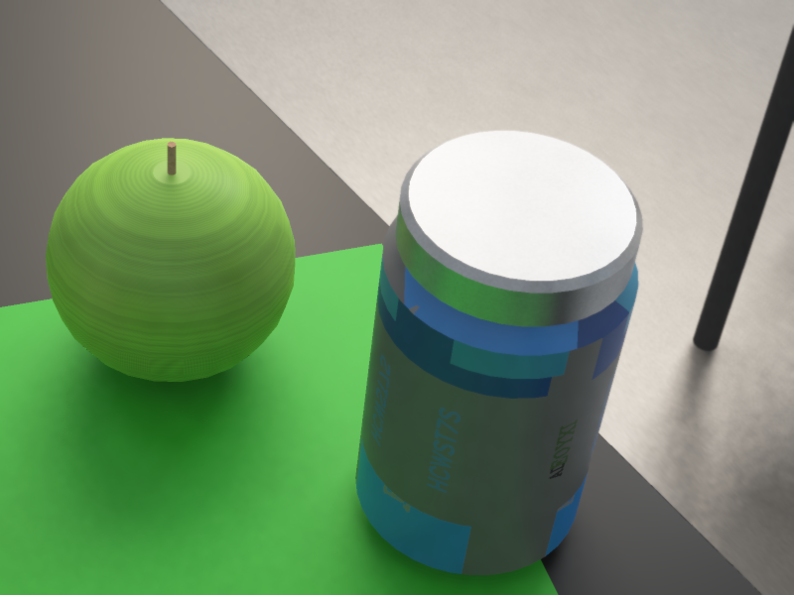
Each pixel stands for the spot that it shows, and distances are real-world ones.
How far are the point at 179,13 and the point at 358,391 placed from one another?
1648mm

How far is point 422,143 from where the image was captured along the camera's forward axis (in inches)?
75.32

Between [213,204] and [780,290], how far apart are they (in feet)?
4.674

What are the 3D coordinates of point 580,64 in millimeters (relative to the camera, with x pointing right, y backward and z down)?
(239, -2064, -304)

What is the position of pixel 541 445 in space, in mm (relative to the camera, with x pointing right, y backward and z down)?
(36, -398, 37)

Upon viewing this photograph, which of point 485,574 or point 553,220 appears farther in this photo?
point 485,574

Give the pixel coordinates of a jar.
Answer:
[494,348]

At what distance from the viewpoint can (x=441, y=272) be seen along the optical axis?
36.8cm

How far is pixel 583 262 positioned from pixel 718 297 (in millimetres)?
1312

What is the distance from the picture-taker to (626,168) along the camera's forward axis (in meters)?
1.916

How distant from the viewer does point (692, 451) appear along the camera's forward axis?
1593 millimetres

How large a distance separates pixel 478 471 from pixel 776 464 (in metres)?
1.249

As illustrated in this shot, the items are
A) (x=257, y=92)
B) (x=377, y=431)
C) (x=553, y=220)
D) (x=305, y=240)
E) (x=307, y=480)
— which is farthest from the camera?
(x=257, y=92)

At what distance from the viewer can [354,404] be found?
48.2cm

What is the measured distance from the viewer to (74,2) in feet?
2.041

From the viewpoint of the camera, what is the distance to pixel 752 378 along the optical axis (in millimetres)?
1677

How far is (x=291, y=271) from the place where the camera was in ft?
1.525

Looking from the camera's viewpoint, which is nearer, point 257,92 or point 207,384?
point 207,384
